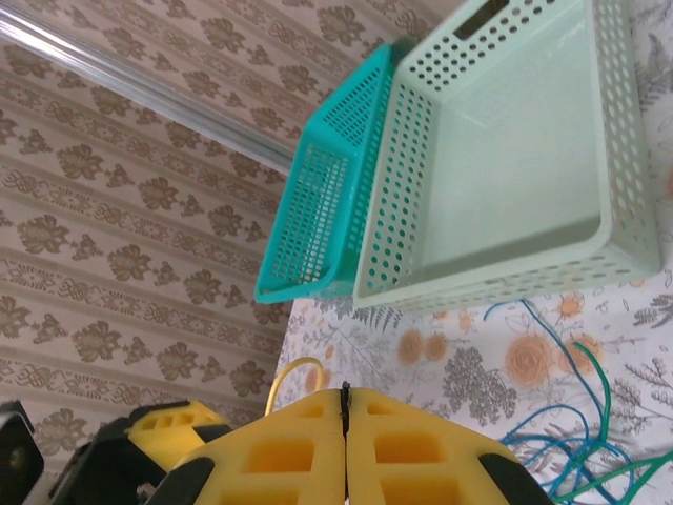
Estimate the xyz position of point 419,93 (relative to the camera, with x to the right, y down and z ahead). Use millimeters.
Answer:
(107, -214, 551)

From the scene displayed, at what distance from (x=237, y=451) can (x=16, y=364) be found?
74.1 cm

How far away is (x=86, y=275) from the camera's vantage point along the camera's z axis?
68.7 centimetres

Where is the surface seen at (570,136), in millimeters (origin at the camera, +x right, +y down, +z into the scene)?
(205, -103, 362)

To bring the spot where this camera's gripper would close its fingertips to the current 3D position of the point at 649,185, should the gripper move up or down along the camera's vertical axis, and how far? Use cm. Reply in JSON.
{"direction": "up", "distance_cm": 8.2}

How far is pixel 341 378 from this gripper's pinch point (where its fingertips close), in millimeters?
471

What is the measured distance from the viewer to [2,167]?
65.6cm

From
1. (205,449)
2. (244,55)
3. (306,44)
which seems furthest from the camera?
(244,55)

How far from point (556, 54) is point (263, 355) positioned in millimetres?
681

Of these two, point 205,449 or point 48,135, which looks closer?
point 205,449

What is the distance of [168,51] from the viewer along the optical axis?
0.697 metres

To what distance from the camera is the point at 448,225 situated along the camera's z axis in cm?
46.5

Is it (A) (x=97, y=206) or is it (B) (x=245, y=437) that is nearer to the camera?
(B) (x=245, y=437)

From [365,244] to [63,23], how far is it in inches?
26.19

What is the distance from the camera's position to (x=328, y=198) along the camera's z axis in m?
0.730

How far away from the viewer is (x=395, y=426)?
2.84 inches

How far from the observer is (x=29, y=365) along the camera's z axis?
0.625 m

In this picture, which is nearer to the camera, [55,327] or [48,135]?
[55,327]

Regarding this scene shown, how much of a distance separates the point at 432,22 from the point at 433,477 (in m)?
0.603

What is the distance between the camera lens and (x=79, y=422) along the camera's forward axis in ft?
2.107

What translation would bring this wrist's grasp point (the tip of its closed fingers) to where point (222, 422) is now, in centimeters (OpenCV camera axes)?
(-7.3, 6.8, 15.6)

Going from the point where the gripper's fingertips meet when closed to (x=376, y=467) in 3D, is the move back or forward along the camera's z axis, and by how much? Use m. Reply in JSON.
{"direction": "back", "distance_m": 0.033}

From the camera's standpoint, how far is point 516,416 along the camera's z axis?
31.6 centimetres

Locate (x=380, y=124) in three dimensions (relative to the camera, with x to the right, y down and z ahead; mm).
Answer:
(50, -157, 507)

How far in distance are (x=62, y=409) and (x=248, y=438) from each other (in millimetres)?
735

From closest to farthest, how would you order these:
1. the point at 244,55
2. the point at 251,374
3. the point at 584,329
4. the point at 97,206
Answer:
the point at 584,329
the point at 244,55
the point at 97,206
the point at 251,374

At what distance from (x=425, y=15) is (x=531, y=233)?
348 mm
